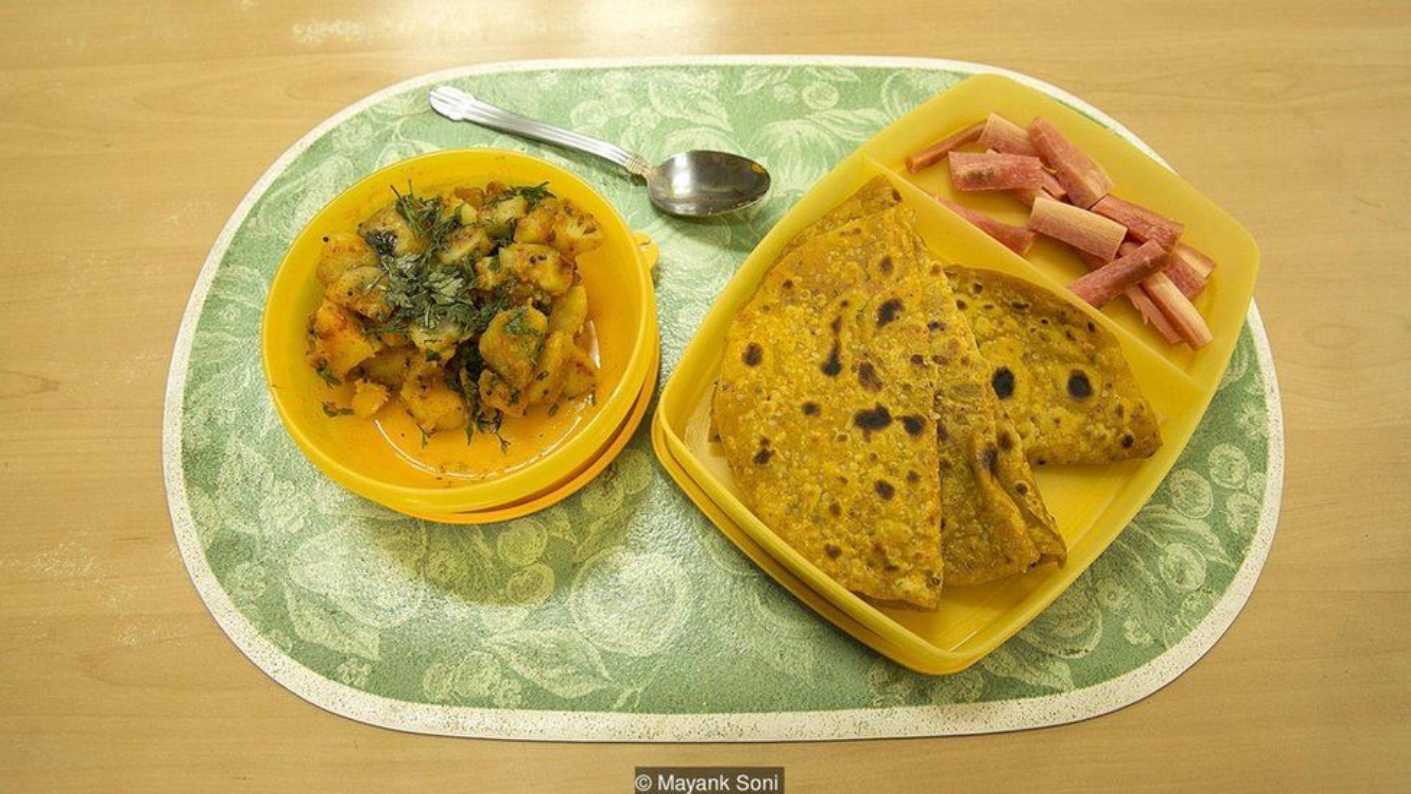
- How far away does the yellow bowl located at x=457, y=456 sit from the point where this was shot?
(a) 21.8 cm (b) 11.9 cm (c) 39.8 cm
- c
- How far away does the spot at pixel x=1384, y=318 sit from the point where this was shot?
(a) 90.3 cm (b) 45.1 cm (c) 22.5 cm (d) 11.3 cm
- b
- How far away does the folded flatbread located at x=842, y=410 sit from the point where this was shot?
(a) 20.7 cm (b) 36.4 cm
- b
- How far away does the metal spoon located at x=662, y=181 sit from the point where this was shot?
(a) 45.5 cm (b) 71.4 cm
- a
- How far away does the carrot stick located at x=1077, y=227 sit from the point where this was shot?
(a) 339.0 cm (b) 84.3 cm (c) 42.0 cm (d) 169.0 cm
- c
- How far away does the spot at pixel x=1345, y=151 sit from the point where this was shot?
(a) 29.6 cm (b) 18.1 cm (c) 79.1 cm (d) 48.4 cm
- d
